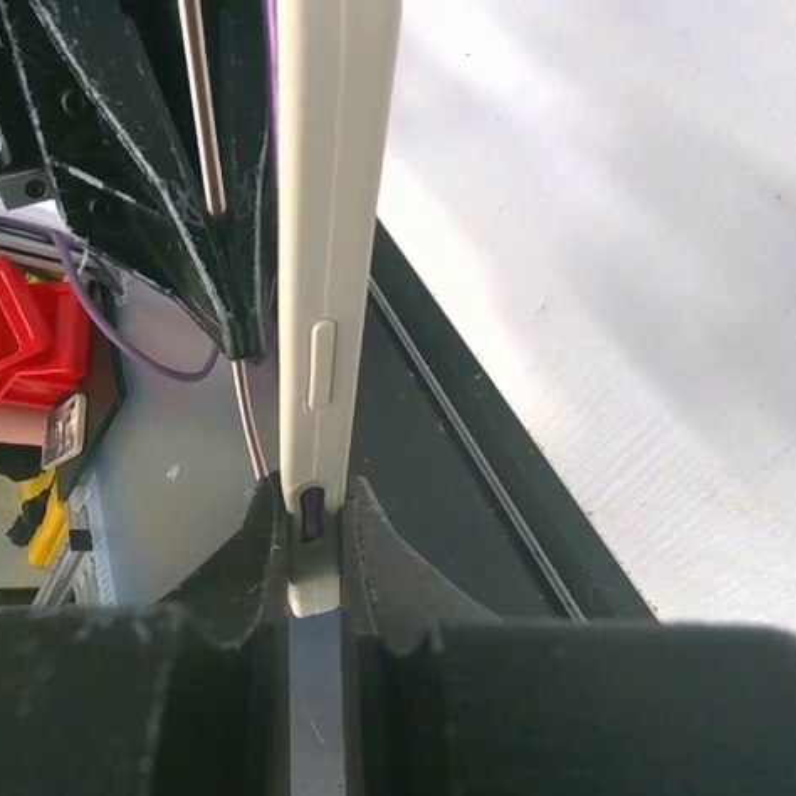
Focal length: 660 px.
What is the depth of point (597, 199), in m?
0.294
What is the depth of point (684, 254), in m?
0.259
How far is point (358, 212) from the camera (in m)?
0.082
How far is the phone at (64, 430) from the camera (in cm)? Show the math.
Physical span ≈ 8.4 cm
Opposite edges: (60, 464), (69, 398)
Span in the image = sqrt((69 - 60)^2 + (464 - 398)^2) = 67 px
Distance = focal length * physical span / span in the image = 660 * 8.4 / 67 = 82.7 cm
